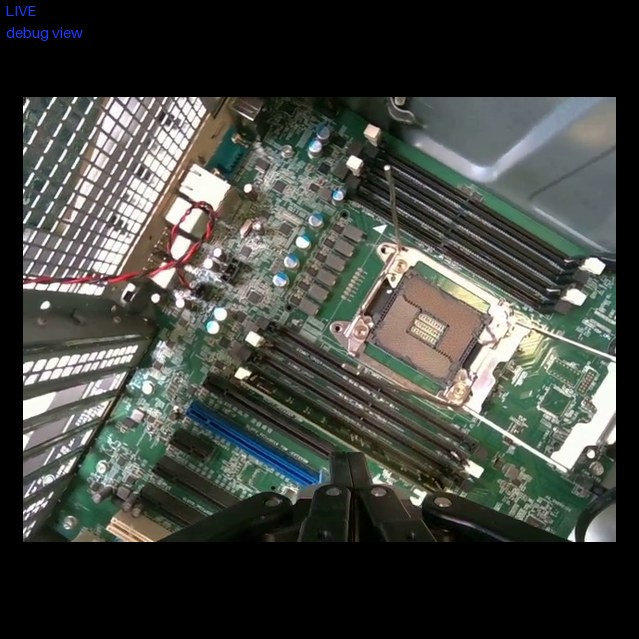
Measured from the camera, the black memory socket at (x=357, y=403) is 0.226 metres away.
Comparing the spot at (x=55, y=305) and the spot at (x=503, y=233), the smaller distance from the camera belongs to the spot at (x=55, y=305).
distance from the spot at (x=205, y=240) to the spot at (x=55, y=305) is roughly 0.090 metres
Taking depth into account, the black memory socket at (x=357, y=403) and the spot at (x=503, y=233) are 0.137 metres apart.
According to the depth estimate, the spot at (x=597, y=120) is 0.140 metres from the camera.
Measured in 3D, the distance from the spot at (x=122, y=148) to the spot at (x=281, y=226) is 0.097 metres.
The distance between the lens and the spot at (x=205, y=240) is 0.224 metres.
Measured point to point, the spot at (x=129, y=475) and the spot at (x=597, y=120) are 0.301 metres apart.
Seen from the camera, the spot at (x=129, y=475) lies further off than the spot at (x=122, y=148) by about 0.081 metres.
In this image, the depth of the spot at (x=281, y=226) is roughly 0.225 metres.
